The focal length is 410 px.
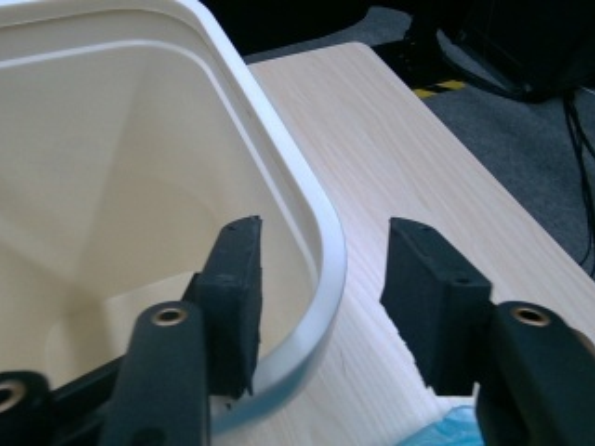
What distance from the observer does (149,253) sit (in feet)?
1.103

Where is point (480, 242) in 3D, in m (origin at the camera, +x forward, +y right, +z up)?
(0.477, 0.214, -0.023)

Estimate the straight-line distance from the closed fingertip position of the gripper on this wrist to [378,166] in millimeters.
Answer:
437

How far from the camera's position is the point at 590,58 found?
1522mm

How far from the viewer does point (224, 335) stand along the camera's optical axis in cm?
7.2

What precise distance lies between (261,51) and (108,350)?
1346 mm

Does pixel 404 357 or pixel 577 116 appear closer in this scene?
pixel 404 357

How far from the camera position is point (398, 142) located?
55.9 cm

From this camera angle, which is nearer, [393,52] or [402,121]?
[402,121]

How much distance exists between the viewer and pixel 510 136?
153.3 cm

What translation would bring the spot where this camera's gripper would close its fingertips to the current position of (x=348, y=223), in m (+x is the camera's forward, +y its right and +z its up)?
(0.362, 0.053, 0.005)

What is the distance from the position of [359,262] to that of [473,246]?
0.140 metres

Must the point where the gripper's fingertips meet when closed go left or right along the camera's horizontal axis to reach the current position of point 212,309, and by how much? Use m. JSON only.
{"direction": "left", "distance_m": 0.021}

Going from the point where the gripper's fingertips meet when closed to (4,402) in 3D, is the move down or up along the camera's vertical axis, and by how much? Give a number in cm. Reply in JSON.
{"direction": "down", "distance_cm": 1.8}

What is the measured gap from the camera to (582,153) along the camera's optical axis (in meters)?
1.514

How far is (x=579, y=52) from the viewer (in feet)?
4.749

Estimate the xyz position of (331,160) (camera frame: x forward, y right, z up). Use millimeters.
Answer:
(528, 44, 81)

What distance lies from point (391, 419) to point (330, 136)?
0.353m

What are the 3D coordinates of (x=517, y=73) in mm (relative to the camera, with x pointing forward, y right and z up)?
(1631, 885, 602)

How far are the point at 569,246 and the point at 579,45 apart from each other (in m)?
0.713

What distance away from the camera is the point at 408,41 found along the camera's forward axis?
1.641 m

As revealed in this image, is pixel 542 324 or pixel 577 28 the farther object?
pixel 577 28

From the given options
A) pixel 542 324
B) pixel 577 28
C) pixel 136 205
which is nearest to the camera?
pixel 542 324

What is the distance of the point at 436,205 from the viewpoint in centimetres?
50.3

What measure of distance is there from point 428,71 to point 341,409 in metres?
1.636

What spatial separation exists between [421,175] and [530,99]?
143.7 cm

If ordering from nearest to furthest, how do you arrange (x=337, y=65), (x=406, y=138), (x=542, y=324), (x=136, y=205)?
(x=542, y=324)
(x=136, y=205)
(x=406, y=138)
(x=337, y=65)
